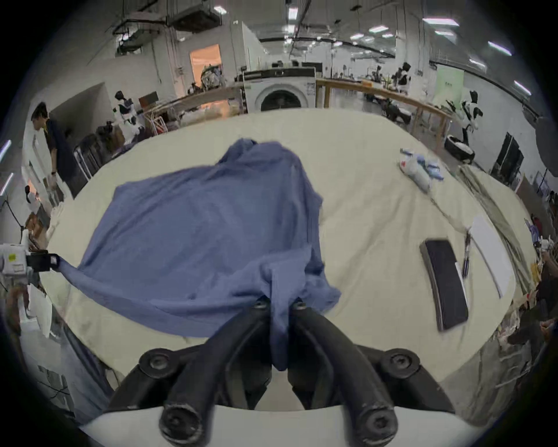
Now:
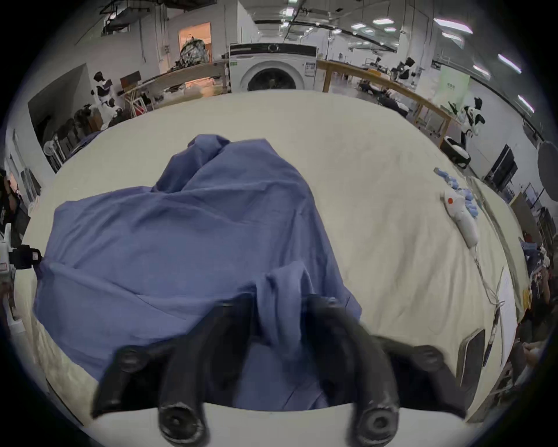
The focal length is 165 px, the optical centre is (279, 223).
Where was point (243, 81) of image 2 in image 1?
[256, 102]
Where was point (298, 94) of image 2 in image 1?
[304, 112]
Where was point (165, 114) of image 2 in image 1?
[201, 129]
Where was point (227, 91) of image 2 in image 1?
[243, 111]
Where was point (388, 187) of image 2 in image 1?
[352, 161]
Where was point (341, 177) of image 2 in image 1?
[321, 158]
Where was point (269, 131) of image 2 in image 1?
[280, 139]
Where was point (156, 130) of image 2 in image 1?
[199, 140]
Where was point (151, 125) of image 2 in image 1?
[193, 137]
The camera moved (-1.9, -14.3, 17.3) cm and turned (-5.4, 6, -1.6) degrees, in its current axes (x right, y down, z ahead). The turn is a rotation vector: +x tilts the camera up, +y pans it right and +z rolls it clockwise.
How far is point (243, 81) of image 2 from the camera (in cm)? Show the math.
Same point in image 1: (256, 102)
Lens distortion: too large to triangulate
Estimated depth ≈ 85.2 cm
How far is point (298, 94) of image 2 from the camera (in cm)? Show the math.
Same point in image 1: (304, 112)
Lens distortion: too large to triangulate
Estimated depth ≈ 54.1 cm
